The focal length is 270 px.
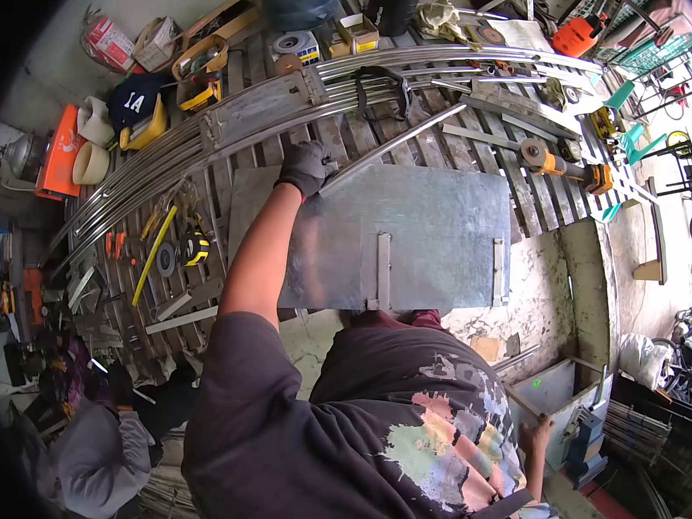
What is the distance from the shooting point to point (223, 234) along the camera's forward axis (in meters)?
0.640

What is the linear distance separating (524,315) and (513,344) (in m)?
0.205

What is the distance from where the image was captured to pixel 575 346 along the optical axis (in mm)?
1369

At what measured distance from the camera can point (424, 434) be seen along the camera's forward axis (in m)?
0.226

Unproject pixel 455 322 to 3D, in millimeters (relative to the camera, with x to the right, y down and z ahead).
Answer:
(632, 369, 1433)

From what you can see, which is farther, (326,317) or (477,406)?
(326,317)

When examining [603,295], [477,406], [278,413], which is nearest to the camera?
[278,413]

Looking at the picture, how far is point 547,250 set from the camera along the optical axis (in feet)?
4.659

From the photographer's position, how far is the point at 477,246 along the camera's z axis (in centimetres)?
60.2

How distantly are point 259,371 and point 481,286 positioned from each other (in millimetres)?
551

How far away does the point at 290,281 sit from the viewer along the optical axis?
62.4cm

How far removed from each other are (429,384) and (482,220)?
45.0 centimetres

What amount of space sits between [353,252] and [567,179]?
0.701m

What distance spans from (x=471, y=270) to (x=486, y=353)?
1.170 metres

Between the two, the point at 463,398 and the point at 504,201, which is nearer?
the point at 463,398

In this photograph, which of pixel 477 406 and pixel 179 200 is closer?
pixel 477 406

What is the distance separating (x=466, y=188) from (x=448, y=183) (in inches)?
1.92

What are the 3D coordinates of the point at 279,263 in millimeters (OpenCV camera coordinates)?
(-112, 6, 442)

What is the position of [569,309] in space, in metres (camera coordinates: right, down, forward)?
(1.616, 0.363, 1.407)

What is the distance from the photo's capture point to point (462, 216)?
601 mm

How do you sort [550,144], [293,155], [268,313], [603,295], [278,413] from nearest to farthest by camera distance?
[278,413], [268,313], [293,155], [550,144], [603,295]

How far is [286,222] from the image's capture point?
0.461m

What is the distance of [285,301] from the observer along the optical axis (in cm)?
62.3
